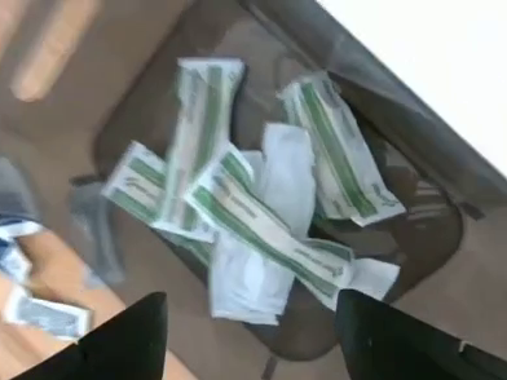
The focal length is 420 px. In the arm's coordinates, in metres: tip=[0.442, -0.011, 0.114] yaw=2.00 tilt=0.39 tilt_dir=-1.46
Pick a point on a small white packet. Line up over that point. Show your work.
Small white packet: pixel (210, 78)
Going straight down, the gripper lands at: (305, 231)
Gap right in the picture: about -0.049 m
Gap up in the picture: about 0.070 m
Picture right, in the arm's axes = (cos(yaw), sin(yaw)) = (cos(2.00), sin(2.00)) = (-0.416, 0.909)
Picture up, in the arm's axes = (-sin(yaw), cos(yaw)) = (-0.909, -0.416)
Move = gap right * picture right + gap up * picture up = -0.049 * (-0.416, 0.909) + 0.070 * (-0.909, -0.416) = (-0.043, -0.074) m
New position = tip + move = (0.442, -0.011) + (-0.043, -0.074) = (0.399, -0.085) m
Length of the move = sqrt((-0.043)^2 + (-0.074)^2) = 0.086 m
Lined up before the move (within 0.02 m)? 0.086 >= 0.02, so no
